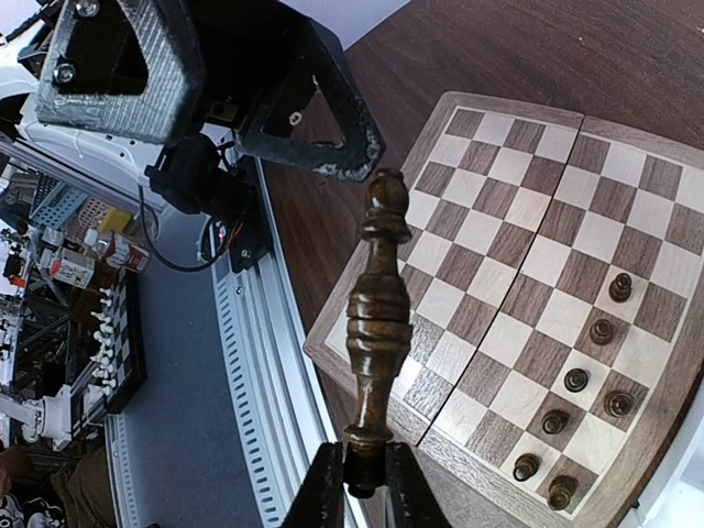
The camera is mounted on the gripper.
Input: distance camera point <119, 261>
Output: Approximately 24.2 inches.
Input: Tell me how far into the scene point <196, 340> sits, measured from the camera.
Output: Approximately 18.5 inches.
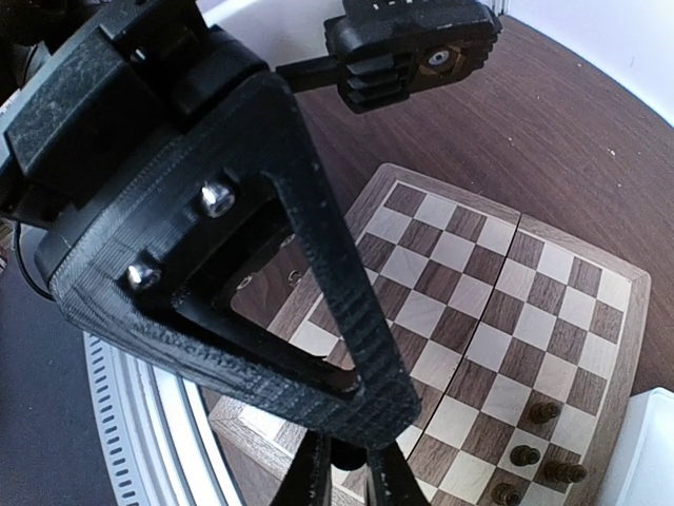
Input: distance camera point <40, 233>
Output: Approximately 16.6 inches.
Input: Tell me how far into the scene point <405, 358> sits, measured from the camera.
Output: Approximately 9.8 inches.
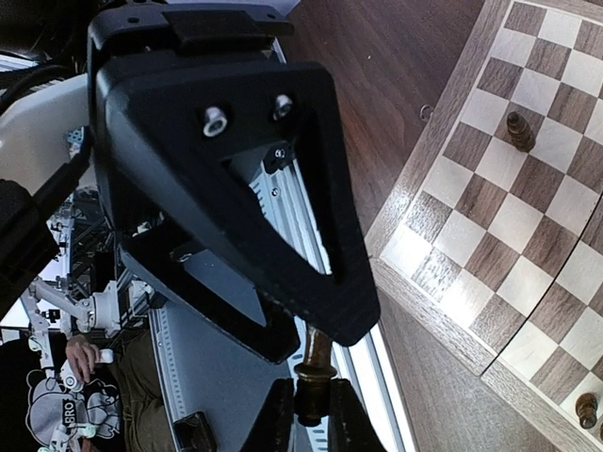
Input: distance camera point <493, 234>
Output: Approximately 7.5 inches.
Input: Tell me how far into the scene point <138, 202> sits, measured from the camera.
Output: Approximately 4.0 inches.
